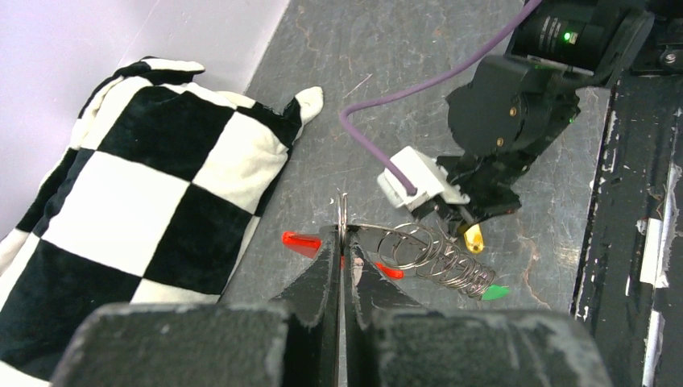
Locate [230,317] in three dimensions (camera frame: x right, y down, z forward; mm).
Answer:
(-11, 11, 33)

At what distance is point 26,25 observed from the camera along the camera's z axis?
0.525m

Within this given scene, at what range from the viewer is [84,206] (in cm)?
48.8

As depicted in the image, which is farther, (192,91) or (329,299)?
(192,91)

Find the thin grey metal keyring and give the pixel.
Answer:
(439, 260)

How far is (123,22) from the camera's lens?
0.626 metres

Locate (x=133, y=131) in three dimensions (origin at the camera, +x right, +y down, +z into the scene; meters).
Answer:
(-0.327, -0.096, 0.529)

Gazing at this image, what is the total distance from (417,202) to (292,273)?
1.061 ft

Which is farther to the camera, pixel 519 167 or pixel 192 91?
pixel 192 91

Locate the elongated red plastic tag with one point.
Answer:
[300, 240]

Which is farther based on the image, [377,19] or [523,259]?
[377,19]

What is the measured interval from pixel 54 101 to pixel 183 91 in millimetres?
209

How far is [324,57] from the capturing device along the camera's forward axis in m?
0.731

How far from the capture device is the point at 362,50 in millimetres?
685

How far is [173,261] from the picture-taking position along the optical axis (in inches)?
19.75

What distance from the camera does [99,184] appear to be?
49.9 cm

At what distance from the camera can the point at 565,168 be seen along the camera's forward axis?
1.406 feet

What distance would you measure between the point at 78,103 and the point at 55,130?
58 millimetres

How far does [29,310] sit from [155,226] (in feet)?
0.583
